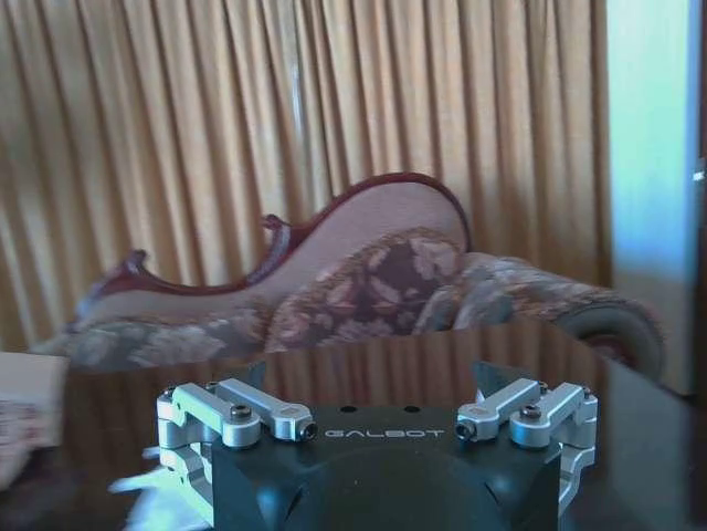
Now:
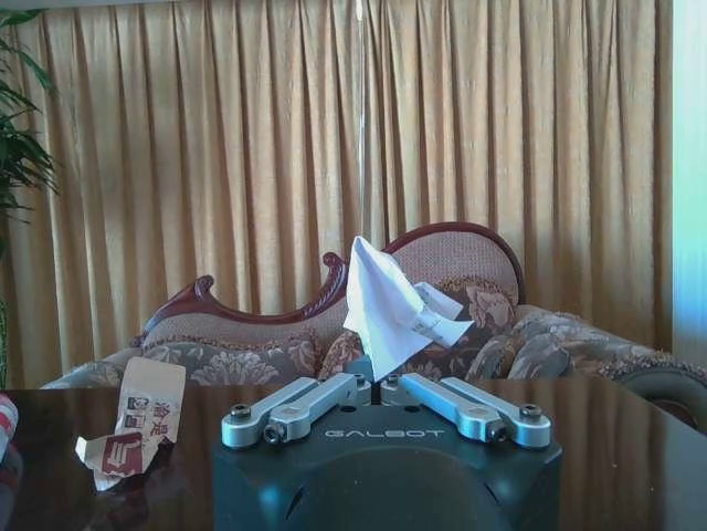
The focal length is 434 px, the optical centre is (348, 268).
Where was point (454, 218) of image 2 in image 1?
[398, 168]
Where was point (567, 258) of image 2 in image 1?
[513, 202]
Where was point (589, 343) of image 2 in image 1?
[532, 285]
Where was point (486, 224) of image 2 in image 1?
[431, 172]
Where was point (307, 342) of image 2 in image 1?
[253, 310]
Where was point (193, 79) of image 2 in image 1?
[101, 31]
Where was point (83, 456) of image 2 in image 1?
out of view
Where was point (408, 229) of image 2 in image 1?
[352, 183]
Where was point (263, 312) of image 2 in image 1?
[208, 283]
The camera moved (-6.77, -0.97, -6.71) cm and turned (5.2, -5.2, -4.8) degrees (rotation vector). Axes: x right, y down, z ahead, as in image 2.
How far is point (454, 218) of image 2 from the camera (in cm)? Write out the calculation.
In image 1: (398, 168)
Lens distortion: small
With the camera's turn undone = (398, 168) rotated by (-5.2, 5.2, 4.8) degrees = (444, 214)
Parallax in x = 444 - 454 = -10 px
Pixels from centre = 444 - 348 = 96 px
Depth = (focal length * move right - pixels from centre * move ahead) / parallax = (434 * (-6.77) - 96 * (-6.71)) / (-10) = (-2938.18 - (-644.16)) / (-10) = -2294.02 / (-10) = 229.4 cm
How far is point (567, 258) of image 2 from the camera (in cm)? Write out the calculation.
In image 1: (513, 202)
Lens distortion: small
With the camera's turn undone = (513, 202) rotated by (-5.2, 5.2, 4.8) degrees = (562, 256)
Parallax in x = 562 - 567 = -5 px, too small to triangulate
Estimated depth: about 236.0 cm
